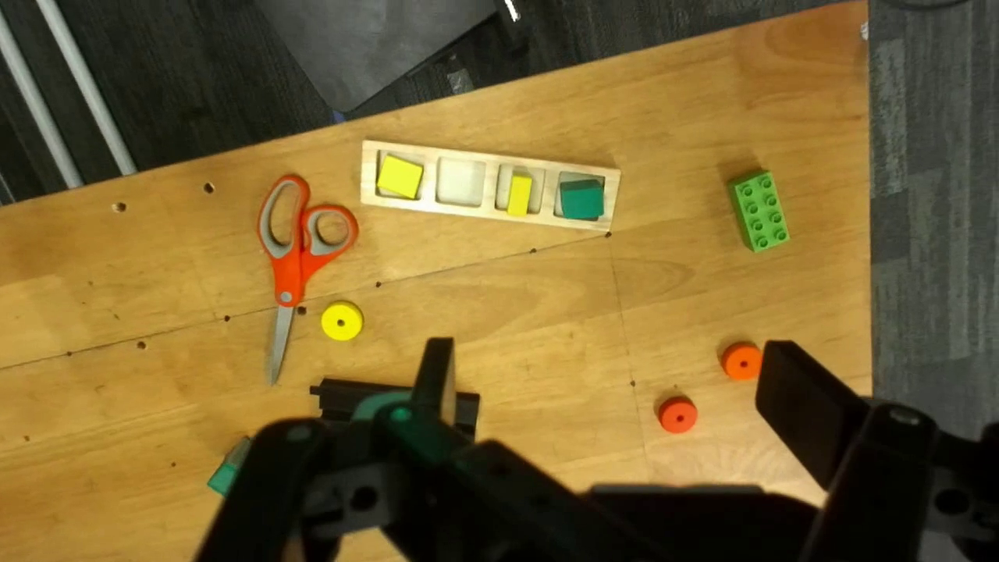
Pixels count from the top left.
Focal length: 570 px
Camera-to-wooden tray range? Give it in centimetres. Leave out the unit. 48.8
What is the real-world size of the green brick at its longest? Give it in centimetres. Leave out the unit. 6.8
